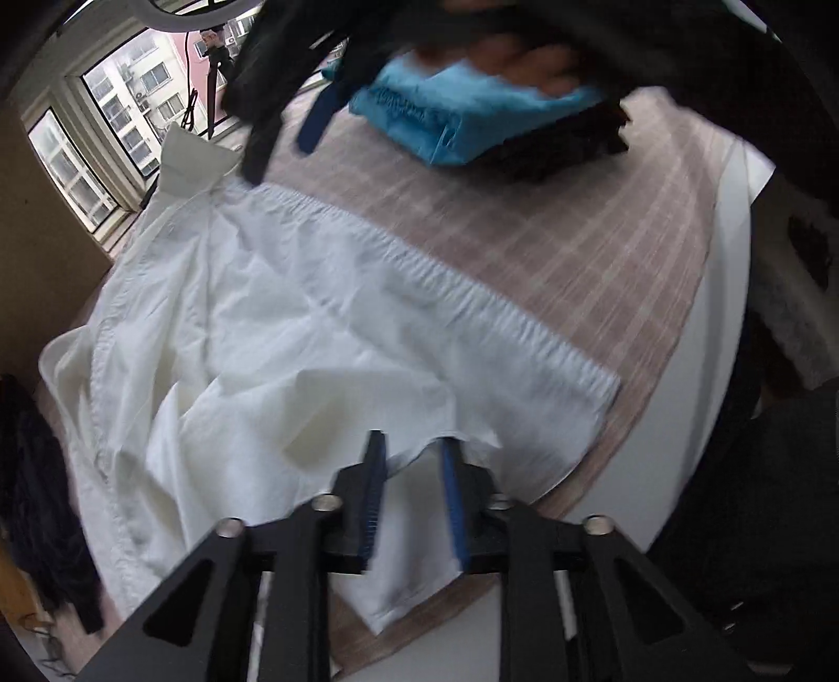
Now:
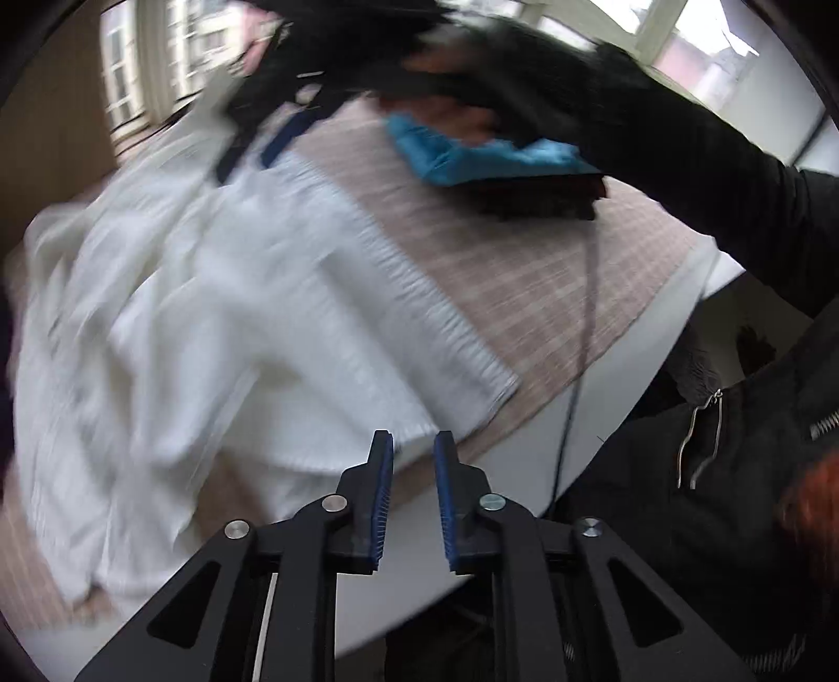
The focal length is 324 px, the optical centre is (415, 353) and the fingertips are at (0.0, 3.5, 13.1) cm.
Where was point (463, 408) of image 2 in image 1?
[566, 431]
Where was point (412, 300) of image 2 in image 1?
[473, 315]
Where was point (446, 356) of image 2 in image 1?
[533, 373]
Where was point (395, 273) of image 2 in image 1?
[442, 287]
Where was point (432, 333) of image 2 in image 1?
[509, 349]
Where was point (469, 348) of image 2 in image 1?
[555, 354]
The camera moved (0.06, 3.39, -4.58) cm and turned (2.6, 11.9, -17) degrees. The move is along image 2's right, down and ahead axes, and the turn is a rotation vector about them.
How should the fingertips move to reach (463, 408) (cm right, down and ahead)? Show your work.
Match in image 1: (566, 431)
Lens distortion: too large to triangulate
Estimated depth ≈ 23.2 cm
Right of the camera = (x - centre x) * depth / focal length = (463 - 415) * 23.2 / 324 = 3.4 cm
Down from the camera = (y - centre y) * depth / focal length = (408 - 353) * 23.2 / 324 = 3.9 cm
From the fingertips = (right, down, depth) - fingertips = (3.4, 3.9, 23.2) - (0.0, 3.5, 13.1) = (3.4, 0.4, 10.1) cm
Between the fingers? no
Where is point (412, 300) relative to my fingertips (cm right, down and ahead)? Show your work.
Match in image 1: (473, 315)
Lens distortion: small
Without the rotation = (473, 315) rotated by (-2.6, -11.9, 17) degrees = (412, 339)
Shift in y = 339 - 300 = 39 px
Pixels from centre = 339 - 353 = -14 px
Depth = (focal length * move down - pixels from centre * move ahead) / shift = (324 * 3.39 - (-14) * (-4.58)) / 39 = (1098.36 - 64.12) / 39 = 1034.24 / 39 = 26.5 cm
Right of the camera = (x - centre x) * depth / focal length = (412 - 415) * 26.5 / 324 = -0.2 cm
Down from the camera = (y - centre y) * depth / focal length = (300 - 353) * 26.5 / 324 = -4.3 cm
From the fingertips = (right, down, depth) - fingertips = (-0.2, -4.3, 26.5) - (0.0, 3.5, 13.1) = (-0.2, -7.8, 13.4) cm
Between the fingers? no
